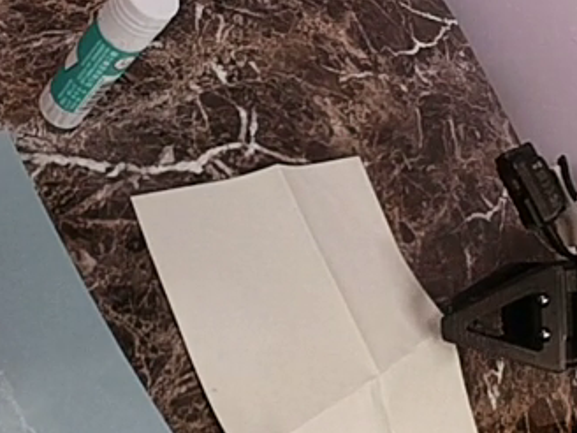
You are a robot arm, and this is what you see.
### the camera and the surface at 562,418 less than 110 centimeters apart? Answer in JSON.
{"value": true}

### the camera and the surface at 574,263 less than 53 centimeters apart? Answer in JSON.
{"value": true}

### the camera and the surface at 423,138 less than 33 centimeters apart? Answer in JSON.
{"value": false}

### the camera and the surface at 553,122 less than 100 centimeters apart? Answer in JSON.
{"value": true}

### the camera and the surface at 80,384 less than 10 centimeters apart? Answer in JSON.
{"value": false}

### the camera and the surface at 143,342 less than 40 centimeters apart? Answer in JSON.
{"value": true}

